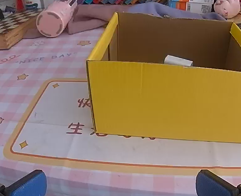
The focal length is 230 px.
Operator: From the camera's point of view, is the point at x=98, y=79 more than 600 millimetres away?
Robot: No
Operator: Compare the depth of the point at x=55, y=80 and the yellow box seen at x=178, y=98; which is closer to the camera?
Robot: The yellow box seen at x=178, y=98
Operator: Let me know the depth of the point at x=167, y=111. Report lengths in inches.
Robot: About 11.5 inches
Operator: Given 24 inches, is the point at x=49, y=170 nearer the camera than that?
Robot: Yes
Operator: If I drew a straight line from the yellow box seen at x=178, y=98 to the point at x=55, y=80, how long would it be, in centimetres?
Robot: About 27.3 centimetres
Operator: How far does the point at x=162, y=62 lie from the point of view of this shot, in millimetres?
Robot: About 480 millimetres
